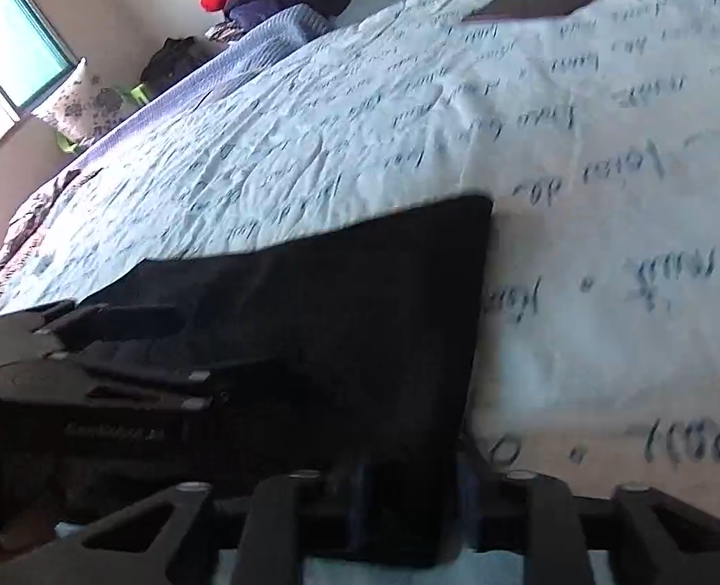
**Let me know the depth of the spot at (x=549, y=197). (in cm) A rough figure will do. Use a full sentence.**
The depth of the spot at (x=549, y=197) is 22 centimetres.

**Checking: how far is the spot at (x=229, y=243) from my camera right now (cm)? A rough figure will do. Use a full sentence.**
From the look of it, the spot at (x=229, y=243) is 39 centimetres from the camera.

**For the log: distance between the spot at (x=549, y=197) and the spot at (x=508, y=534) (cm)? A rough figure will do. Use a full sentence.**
The actual distance between the spot at (x=549, y=197) and the spot at (x=508, y=534) is close to 17 centimetres.

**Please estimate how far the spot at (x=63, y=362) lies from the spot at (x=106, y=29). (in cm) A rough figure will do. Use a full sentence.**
The vector from the spot at (x=63, y=362) to the spot at (x=106, y=29) has a length of 345 centimetres.

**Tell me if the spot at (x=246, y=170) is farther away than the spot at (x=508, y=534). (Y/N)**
Y

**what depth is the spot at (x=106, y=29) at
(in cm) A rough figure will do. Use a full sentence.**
The distance from the camera to the spot at (x=106, y=29) is 273 centimetres.

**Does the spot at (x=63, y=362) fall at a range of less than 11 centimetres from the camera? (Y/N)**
N

